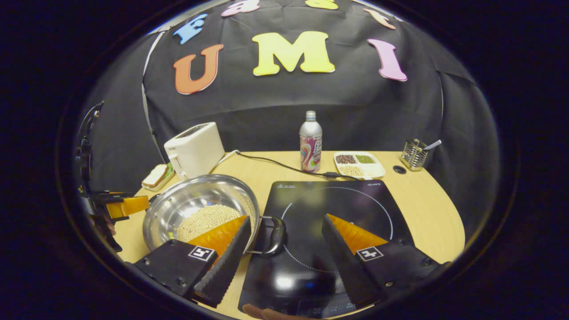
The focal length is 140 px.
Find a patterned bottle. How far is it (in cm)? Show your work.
Position in the image: (310, 142)
Opposite edges: (299, 142), (322, 142)
Size in the image = 322 - 299 = 23 px
Actual size ≈ 6.2 cm
Depth = focal length × actual size / size in the image = 140 × 6.2 / 23 = 37.7 cm
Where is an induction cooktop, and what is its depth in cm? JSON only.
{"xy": [338, 209], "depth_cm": 24.5}
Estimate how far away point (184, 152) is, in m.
0.343
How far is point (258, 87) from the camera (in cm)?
54.3
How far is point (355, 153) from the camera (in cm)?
48.8
